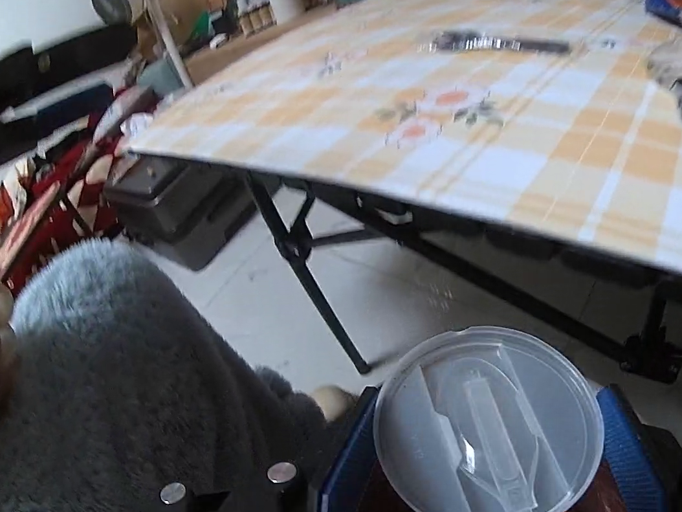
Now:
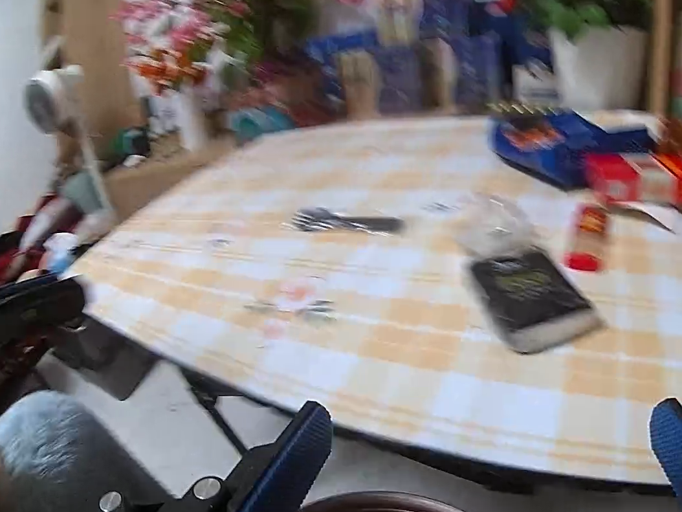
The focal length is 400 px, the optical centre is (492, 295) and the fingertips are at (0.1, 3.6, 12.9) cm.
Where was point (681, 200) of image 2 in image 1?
out of view
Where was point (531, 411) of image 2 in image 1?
out of view
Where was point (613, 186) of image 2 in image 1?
out of view
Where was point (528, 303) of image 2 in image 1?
out of view
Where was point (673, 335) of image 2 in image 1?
out of view
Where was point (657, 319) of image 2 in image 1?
out of view
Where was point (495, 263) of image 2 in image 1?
out of view
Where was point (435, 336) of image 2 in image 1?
[647, 147]
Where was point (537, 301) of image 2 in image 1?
out of view
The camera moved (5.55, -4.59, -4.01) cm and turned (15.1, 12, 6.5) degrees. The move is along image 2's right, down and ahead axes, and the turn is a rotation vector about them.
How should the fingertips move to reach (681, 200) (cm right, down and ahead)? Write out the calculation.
In image 1: out of view, so can't triangulate
Depth by eye ≈ 30.1 cm
Right of the camera ≈ 15.8 cm
Down from the camera ≈ -7.9 cm
From the fingertips = (right, down, depth) - fingertips = (15.8, -7.9, 30.1) - (0.1, 3.6, 12.9) = (15.7, -11.5, 17.2) cm
Between the fingers? no
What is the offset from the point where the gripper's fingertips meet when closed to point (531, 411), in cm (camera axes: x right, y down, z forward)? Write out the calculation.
In image 1: out of view, so can't triangulate
Depth by eye ≈ 17.0 cm
Right of the camera ≈ 1.7 cm
Down from the camera ≈ 5.1 cm
From the fingertips = (right, down, depth) - fingertips = (1.7, 5.1, 17.0) - (0.1, 3.6, 12.9) = (1.6, 1.5, 4.1) cm
Between the fingers? no
